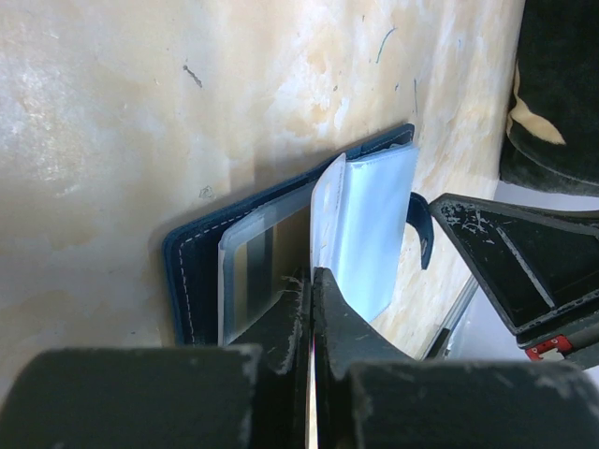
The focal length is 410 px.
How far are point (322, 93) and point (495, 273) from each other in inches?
5.53

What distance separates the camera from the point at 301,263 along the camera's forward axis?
16.1 cm

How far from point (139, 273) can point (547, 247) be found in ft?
0.630

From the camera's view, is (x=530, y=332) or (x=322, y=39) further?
(x=530, y=332)

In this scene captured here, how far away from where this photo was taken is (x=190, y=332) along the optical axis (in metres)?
0.118

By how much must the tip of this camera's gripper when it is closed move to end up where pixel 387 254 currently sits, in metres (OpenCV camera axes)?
(0.043, -0.003, 0.069)

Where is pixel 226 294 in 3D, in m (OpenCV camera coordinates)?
(-0.022, 0.021, 0.120)

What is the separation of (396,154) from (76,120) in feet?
0.460

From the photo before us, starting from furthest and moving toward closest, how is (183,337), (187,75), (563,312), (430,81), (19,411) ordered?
1. (430,81)
2. (563,312)
3. (183,337)
4. (187,75)
5. (19,411)

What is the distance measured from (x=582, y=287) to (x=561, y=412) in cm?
20.0

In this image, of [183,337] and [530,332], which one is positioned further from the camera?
[530,332]

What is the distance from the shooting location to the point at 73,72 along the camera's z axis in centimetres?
7.6

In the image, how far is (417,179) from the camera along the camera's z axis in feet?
0.865

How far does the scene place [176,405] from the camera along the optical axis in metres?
0.031

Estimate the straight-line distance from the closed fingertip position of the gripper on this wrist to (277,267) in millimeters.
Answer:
14

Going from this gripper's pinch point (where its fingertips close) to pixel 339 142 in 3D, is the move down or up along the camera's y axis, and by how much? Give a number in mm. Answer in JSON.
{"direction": "up", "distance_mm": 53}

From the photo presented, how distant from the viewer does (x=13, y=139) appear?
0.072 metres

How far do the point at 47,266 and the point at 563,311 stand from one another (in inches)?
8.33

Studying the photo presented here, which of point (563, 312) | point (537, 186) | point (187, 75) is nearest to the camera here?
point (187, 75)

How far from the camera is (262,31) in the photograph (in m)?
0.112

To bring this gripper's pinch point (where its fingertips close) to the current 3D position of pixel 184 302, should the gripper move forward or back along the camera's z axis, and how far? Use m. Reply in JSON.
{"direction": "back", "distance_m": 0.036}

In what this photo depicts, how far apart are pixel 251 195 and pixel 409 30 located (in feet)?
0.389

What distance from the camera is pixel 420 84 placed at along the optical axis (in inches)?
8.55

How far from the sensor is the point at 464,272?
1.856 ft

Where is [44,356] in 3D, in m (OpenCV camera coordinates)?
(-0.021, 0.011, 0.034)

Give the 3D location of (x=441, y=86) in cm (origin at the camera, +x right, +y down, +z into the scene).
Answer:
(8.7, -8.5, 24.5)

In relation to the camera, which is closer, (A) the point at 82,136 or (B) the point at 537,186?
(A) the point at 82,136
